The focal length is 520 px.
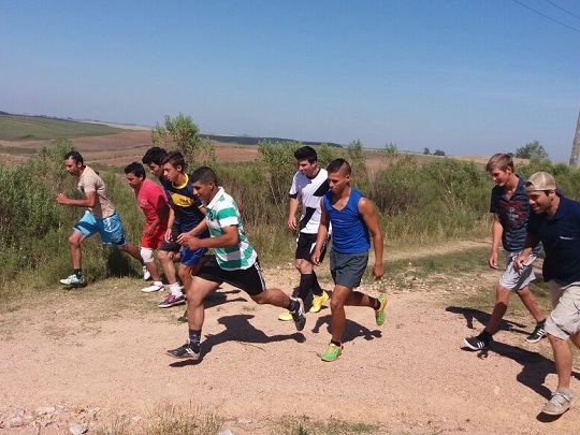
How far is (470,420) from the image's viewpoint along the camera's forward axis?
4162 mm

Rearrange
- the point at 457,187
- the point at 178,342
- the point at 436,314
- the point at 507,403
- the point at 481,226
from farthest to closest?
the point at 457,187 → the point at 481,226 → the point at 436,314 → the point at 178,342 → the point at 507,403

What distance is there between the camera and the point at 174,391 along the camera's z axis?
4.36 metres

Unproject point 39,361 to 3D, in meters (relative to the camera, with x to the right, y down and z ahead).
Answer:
(-2.36, 1.35, 4.85)

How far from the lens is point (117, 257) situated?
26.2 ft

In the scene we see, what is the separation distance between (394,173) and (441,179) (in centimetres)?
356

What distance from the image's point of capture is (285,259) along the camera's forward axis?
9.20m

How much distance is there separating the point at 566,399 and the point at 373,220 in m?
2.08

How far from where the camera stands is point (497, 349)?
5.50 meters

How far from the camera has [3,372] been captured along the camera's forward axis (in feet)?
15.1

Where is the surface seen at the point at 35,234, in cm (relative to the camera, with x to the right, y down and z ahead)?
(-404, 27, 821)

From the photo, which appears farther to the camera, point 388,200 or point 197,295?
point 388,200

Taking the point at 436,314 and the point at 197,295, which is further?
the point at 436,314

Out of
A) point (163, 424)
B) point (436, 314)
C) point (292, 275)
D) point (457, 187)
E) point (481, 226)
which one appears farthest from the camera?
point (457, 187)

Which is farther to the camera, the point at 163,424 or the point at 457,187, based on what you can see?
the point at 457,187

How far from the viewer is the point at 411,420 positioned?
4141 millimetres

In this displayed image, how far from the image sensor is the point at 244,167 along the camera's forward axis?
15252 millimetres

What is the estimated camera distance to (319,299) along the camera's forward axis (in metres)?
6.60

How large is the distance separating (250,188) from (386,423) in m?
9.49

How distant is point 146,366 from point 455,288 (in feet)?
16.2

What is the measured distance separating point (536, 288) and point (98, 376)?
6417 mm

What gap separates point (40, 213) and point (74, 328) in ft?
11.0

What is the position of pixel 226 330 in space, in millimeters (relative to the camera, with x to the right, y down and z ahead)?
(-717, 1262, 5849)
